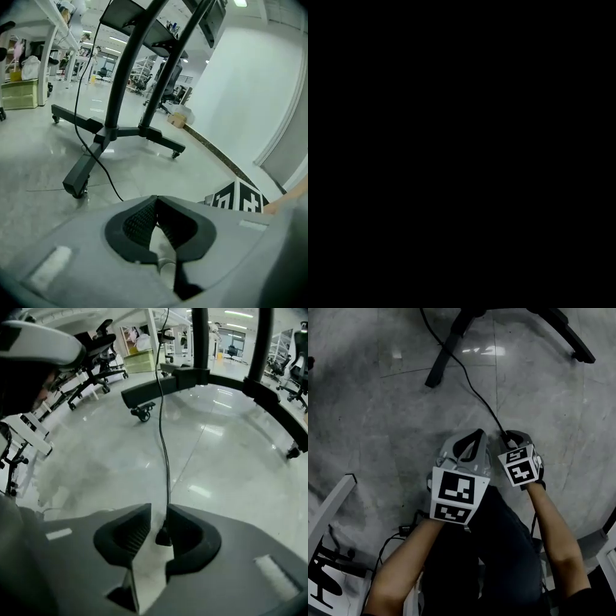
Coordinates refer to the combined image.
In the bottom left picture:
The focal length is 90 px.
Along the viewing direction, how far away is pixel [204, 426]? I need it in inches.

9.7 inches

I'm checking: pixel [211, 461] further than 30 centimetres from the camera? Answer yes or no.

no

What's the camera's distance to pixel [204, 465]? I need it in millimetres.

190 millimetres

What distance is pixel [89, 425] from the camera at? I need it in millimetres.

376 millimetres

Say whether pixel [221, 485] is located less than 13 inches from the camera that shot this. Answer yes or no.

yes

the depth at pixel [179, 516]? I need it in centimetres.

8.3 centimetres

